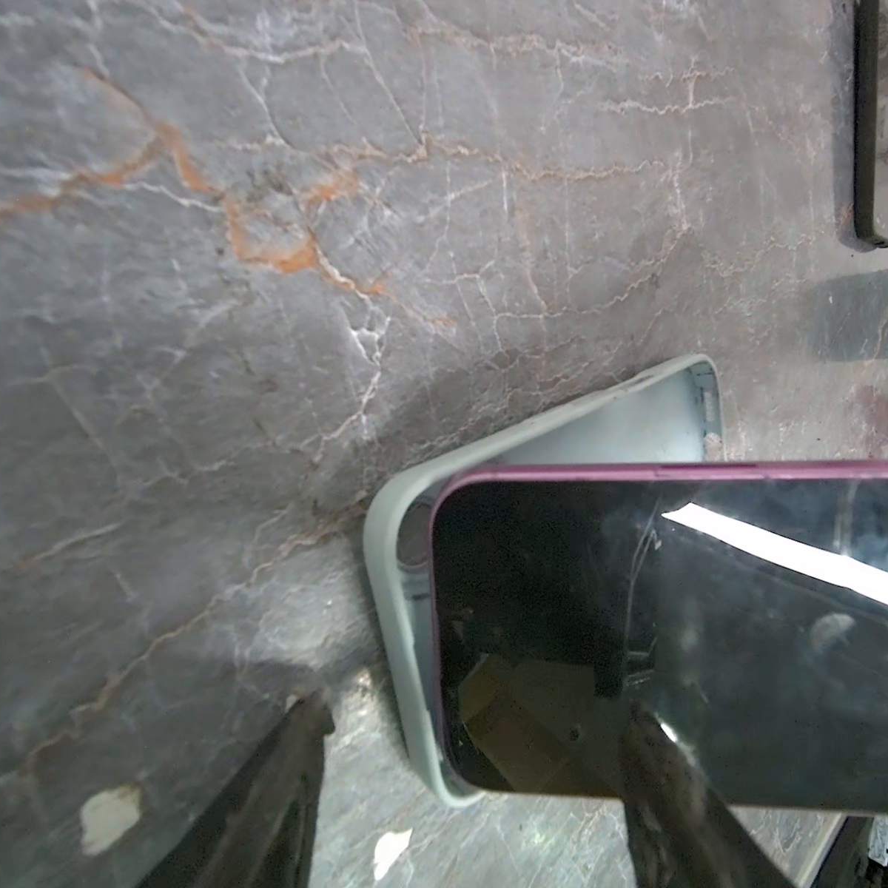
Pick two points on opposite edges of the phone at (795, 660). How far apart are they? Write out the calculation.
Physical size ~ 6.8 cm
Edges: (795, 464), (795, 806)
Size in pixels = 806 - 464 = 342 px
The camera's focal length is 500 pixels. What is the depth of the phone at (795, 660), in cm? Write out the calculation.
Depth = focal length * physical size / size in pixels = 500 * 6.8 / 342 = 9.9 cm
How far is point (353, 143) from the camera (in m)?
0.10
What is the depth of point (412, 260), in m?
0.11
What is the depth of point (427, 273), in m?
0.11
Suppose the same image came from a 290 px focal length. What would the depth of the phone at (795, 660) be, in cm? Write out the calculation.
Depth = focal length * physical size / size in pixels = 290 * 6.8 / 342 = 5.8 cm
